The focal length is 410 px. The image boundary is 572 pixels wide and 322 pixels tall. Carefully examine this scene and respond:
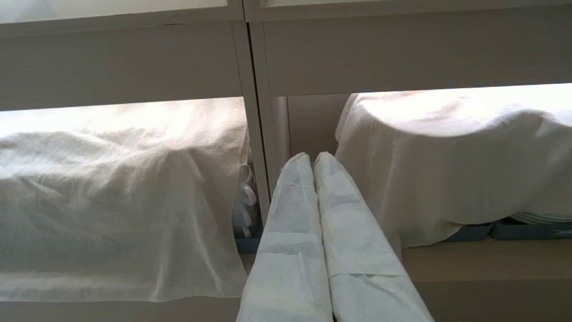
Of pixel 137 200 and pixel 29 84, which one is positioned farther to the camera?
pixel 137 200

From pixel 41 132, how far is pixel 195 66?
489 mm

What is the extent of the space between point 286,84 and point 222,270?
401mm

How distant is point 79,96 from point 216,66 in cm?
17.3

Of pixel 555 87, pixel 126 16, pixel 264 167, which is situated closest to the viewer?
pixel 126 16

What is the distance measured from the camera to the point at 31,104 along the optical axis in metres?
0.508

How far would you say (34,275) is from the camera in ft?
2.565

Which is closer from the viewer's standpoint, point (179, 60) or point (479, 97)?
point (179, 60)

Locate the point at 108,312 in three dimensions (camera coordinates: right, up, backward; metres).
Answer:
(-0.362, -0.309, -0.812)

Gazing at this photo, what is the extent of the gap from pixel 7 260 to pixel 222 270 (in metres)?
0.437

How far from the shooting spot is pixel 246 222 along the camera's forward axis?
772 mm

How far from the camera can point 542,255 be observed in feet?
2.530

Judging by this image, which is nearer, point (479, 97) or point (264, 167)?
point (264, 167)

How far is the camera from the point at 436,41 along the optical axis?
1.486 ft

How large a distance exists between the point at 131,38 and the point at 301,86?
0.635 feet

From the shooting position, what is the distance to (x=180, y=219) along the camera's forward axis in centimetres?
73.0

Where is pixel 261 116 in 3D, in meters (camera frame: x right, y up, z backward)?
(-0.031, 0.055, -0.522)

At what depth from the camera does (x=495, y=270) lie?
29.83 inches

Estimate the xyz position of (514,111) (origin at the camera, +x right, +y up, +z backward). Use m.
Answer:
(0.367, 0.079, -0.681)

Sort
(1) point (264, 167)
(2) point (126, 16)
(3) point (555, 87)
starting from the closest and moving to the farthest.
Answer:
(2) point (126, 16)
(1) point (264, 167)
(3) point (555, 87)

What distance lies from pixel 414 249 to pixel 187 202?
437mm

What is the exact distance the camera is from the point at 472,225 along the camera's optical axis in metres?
0.789

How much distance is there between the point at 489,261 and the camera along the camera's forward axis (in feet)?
2.521
